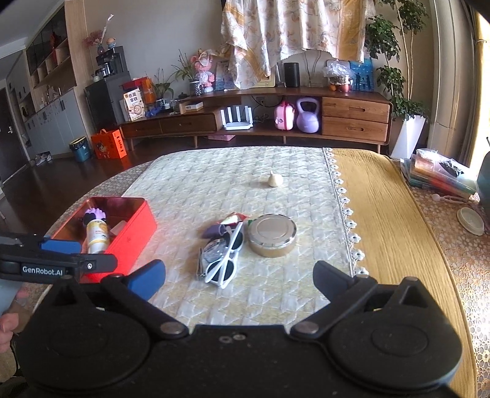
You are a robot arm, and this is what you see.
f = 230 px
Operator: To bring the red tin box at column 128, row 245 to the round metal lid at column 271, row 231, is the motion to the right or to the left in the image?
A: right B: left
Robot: A
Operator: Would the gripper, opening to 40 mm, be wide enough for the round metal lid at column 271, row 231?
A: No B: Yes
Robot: A
